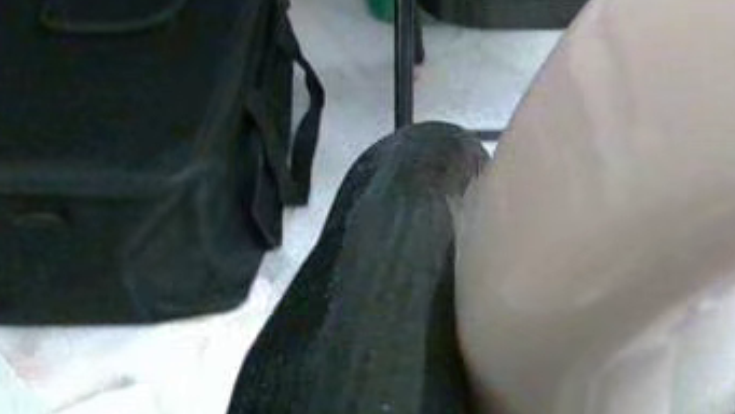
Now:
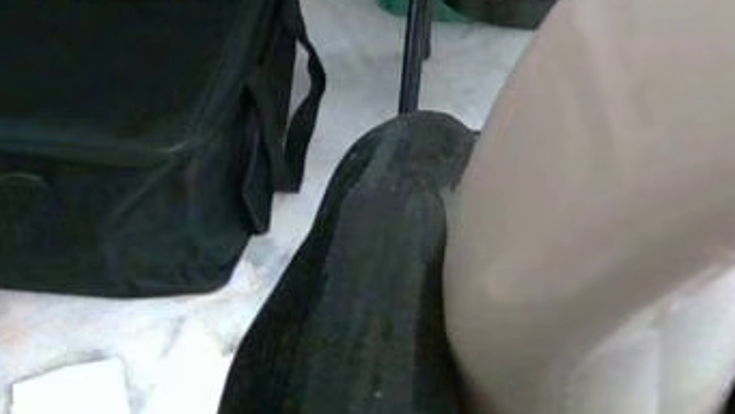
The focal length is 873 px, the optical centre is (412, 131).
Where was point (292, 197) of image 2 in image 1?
[300, 210]
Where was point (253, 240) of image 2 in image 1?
[267, 256]
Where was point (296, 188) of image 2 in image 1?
[304, 202]
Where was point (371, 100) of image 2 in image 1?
[371, 108]
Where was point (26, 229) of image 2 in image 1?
[48, 266]
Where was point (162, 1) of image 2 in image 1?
[157, 34]
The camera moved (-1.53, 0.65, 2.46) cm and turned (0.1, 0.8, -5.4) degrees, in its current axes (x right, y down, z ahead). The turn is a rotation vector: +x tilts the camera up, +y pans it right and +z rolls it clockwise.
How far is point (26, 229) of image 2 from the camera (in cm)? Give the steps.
In image 1: (48, 266)
Lens distortion: small
With the camera's turn undone = (48, 266) rotated by (-0.1, -0.8, 5.4) degrees = (22, 233)
Disparity in x = 22 − 26 = -4 px, too small to triangulate
Depth by eye ≈ 81.2 cm
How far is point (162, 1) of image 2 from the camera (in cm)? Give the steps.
In image 1: (157, 34)
Lens distortion: small
With the camera's turn undone = (157, 34) rotated by (-0.1, -0.8, 5.4) degrees = (154, 11)
Disparity in y = 11 − 1 = 10 px
Pixels from centre = 11 − 131 = -120 px
Depth = (focal length × move down − pixels from centre × move ahead) ÷ disparity = (873 × 0.65 − (-120) × 2.46) ÷ 10 = (567.45 − (-295.2)) ÷ 10 = 862.65 ÷ 10 = 86.3 cm
